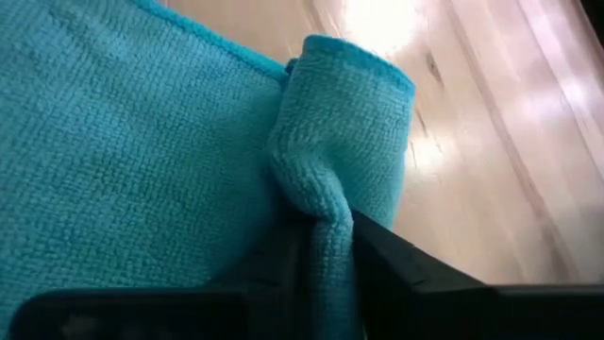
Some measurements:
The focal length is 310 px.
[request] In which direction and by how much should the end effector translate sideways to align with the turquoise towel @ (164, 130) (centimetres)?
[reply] Left: 5.9 cm
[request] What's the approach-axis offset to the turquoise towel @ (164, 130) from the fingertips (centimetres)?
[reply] 1.0 cm
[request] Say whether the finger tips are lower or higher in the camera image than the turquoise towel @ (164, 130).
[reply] Lower
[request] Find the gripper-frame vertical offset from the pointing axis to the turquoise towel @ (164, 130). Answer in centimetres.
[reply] Up: 3.1 cm
